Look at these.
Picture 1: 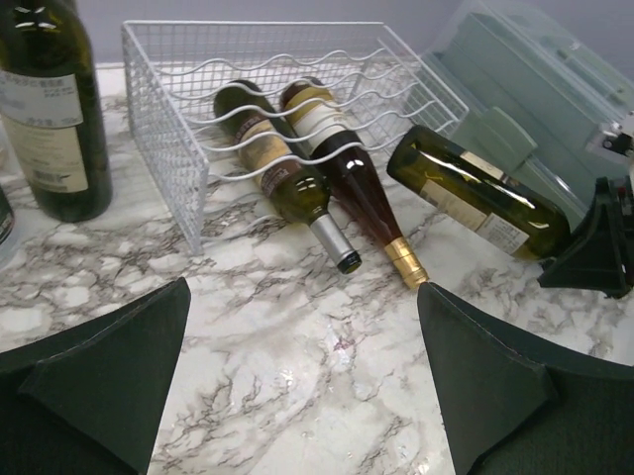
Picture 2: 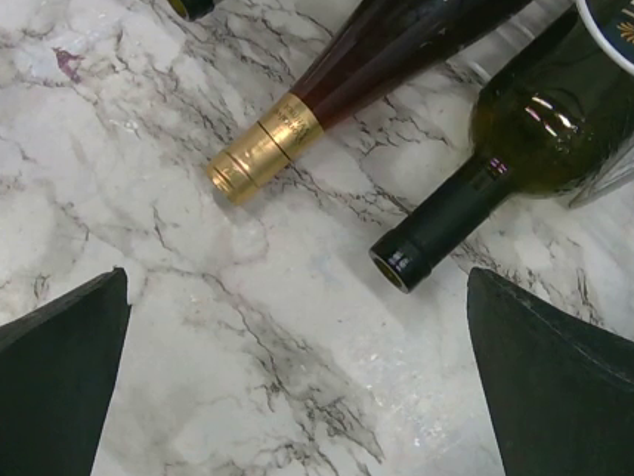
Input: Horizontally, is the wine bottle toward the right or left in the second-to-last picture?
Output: right
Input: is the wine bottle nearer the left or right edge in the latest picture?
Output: right
